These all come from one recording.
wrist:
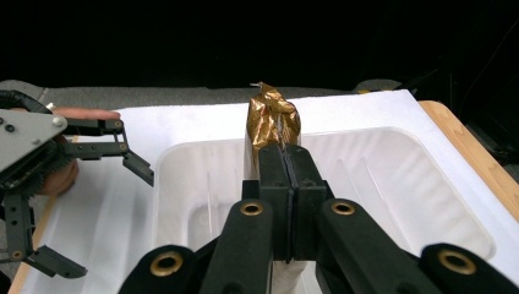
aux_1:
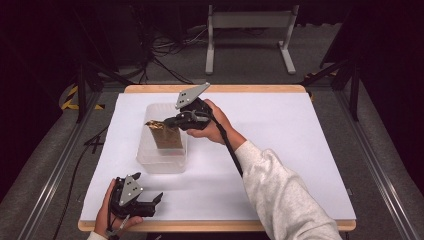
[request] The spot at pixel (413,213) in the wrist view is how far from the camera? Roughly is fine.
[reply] Close to 25 centimetres.
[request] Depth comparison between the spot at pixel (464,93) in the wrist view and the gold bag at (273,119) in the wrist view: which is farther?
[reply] The spot at pixel (464,93) in the wrist view is further.
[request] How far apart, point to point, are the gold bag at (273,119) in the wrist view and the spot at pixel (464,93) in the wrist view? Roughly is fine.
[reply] Around 142 centimetres.
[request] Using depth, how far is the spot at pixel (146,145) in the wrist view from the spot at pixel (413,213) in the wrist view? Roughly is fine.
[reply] 31 centimetres
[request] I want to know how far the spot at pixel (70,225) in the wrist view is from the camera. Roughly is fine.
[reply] Close to 27 centimetres.
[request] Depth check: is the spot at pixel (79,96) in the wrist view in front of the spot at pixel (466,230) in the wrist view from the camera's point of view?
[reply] No
